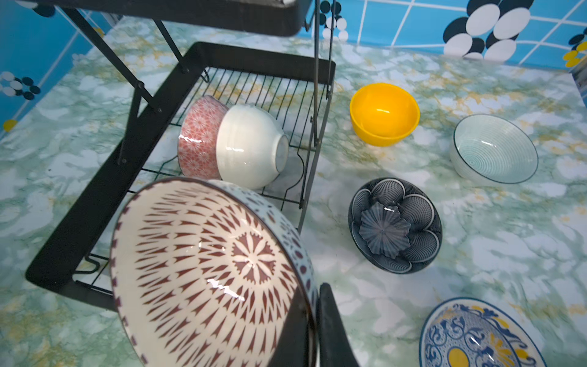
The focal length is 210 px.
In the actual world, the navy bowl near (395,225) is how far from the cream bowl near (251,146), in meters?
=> 0.228 m
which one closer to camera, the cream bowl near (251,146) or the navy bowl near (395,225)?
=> The nearer one is the cream bowl.
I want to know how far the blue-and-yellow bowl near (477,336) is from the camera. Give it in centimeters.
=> Depth: 24.1 cm.
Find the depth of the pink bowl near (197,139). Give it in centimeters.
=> 25.6 cm, roughly.
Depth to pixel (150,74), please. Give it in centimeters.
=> Looks like 46.4 cm.
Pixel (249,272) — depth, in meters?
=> 0.136 m from the camera.
